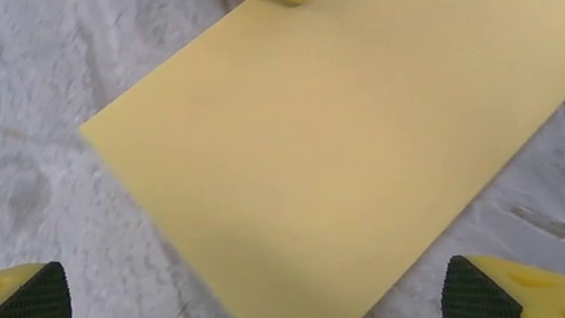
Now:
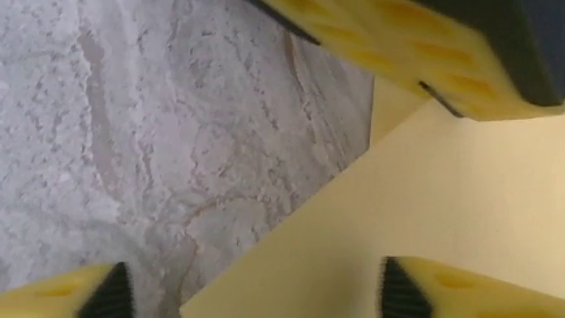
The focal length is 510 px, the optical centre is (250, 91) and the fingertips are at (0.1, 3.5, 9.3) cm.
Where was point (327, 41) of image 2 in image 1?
out of view
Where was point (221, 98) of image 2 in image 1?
[177, 47]
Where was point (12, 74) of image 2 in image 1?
[38, 62]
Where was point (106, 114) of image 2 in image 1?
[99, 74]
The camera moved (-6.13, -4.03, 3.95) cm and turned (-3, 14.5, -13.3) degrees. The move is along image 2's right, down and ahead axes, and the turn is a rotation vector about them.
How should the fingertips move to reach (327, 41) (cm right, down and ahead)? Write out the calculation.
In image 1: out of view, so can't triangulate
Depth by eye ≈ 9.6 cm
Right of the camera = (x − centre x) × depth ÷ focal length = (327 − 250) × 9.6 ÷ 510 = 1.4 cm
Down from the camera = (y − centre y) × depth ÷ focal length = (41 − 91) × 9.6 ÷ 510 = -0.9 cm
Offset = (right, down, depth) − fingertips = (1.4, -0.9, 9.6) − (0.1, 3.5, 9.3) = (1.3, -4.4, 0.3) cm
Between the fingers? no
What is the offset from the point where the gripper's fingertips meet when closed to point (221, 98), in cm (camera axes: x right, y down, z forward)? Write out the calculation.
In image 1: (177, 47)
Lens distortion: small
With the camera's turn undone = (177, 47) rotated by (3, -14.5, 13.3) degrees = (54, -17)
Disparity in x = 54 − 221 = -167 px
Pixels from centre = 54 − 250 = -196 px
Depth = (focal length × move right − pixels from centre × move ahead) ÷ disparity = (510 × (-6.13) − (-196) × 3.95) ÷ (-167) = (-3126.3 − (-774.2)) ÷ (-167) = -2352.1 ÷ (-167) = 14.1 cm
Right of the camera = (x − centre x) × depth ÷ focal length = (221 − 250) × 14.1 ÷ 510 = -0.8 cm
Down from the camera = (y − centre y) × depth ÷ focal length = (98 − 91) × 14.1 ÷ 510 = 0.2 cm
Offset = (right, down, depth) − fingertips = (-0.8, 0.2, 14.1) − (0.1, 3.5, 9.3) = (-0.9, -3.3, 4.8) cm
Between the fingers? no
